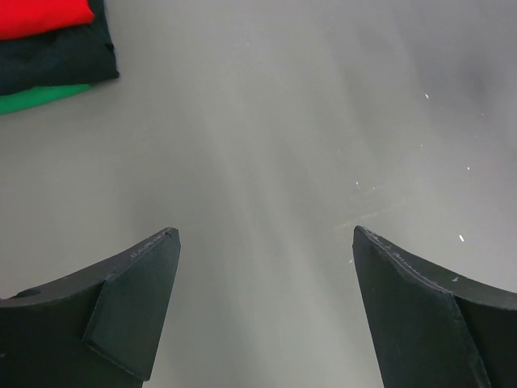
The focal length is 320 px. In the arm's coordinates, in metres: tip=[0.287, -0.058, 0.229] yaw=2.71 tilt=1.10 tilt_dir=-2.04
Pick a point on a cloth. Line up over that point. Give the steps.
Cloth: at (24, 18)
Spot straight below the gripper: (252, 254)
Error right in the image ≈ -0.213 m
Error up in the image ≈ 0.206 m
Image right, in the arm's axes = (cos(yaw), sin(yaw)) = (cos(2.71), sin(2.71)) = (-0.908, 0.418)
Image up, in the arm's axes = (-sin(yaw), cos(yaw)) = (-0.418, -0.908)
Move = error right × image right + error up × image up = -0.213 × (-0.908, 0.418) + 0.206 × (-0.418, -0.908) = (0.107, -0.276) m
Target = tip + move = (0.287, -0.058) + (0.107, -0.276) = (0.394, -0.334) m
Length of the move = √(0.107² + (-0.276)²) = 0.296 m
Lined up before moving (within 0.02 m)? 0.296 ≥ 0.02, so no
